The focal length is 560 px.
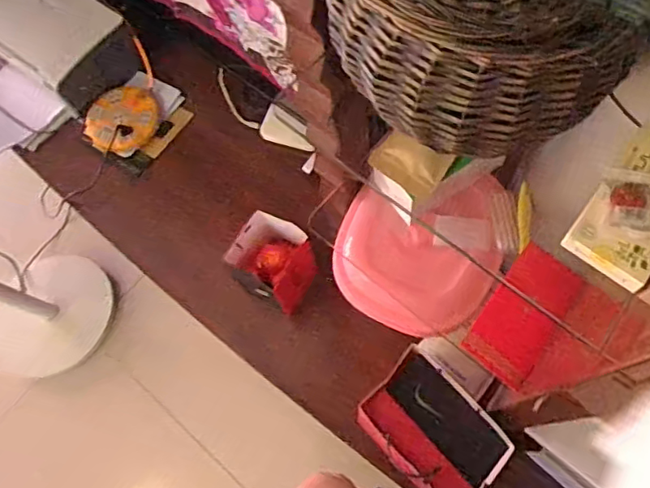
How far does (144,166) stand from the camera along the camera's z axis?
124.9 centimetres

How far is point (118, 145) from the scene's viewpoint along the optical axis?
1203mm

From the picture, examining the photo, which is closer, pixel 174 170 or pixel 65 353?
pixel 174 170

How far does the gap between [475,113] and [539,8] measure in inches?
3.46

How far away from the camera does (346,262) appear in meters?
0.896

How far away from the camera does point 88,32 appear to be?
1102mm

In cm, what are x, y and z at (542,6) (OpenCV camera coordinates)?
(15.6, -17.0, 36.4)

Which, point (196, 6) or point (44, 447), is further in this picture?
point (44, 447)

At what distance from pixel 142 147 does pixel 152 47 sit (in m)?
0.223

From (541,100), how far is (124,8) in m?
1.040

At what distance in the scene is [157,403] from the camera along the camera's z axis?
5.312ft

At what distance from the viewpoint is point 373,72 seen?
422 mm

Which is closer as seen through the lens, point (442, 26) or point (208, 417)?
point (442, 26)

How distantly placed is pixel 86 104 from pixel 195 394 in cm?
82.8

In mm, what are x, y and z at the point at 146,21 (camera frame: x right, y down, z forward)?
(-378, -479, 1182)

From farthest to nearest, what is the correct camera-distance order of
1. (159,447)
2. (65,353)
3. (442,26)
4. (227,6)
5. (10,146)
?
(159,447) → (65,353) → (10,146) → (227,6) → (442,26)

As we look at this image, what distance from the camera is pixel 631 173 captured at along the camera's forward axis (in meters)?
0.455

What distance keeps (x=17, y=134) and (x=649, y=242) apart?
1.180 m

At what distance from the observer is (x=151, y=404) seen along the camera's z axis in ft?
5.280

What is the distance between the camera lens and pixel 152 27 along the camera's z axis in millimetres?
1200

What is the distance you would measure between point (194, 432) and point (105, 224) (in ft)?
2.312

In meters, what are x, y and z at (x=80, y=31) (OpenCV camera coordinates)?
(-0.469, -0.417, 1.088)

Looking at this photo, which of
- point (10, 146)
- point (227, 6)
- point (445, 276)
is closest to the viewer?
point (445, 276)
